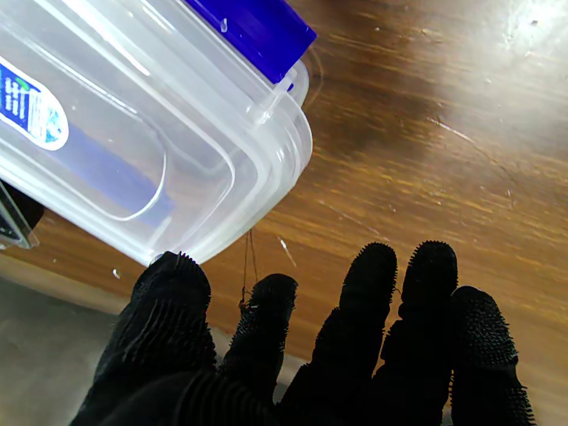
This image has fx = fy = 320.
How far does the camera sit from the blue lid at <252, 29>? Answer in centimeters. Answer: Maybe 10.0 cm.
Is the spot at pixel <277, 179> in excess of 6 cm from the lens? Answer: Yes
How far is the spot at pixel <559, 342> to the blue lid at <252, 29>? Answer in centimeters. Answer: It comes to 30.4 cm.
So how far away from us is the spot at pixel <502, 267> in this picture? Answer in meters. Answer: About 0.198 m from the camera.
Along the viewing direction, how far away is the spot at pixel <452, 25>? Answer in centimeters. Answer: The depth is 12.1 cm.
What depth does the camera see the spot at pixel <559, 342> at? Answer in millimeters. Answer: Estimated at 233 mm.
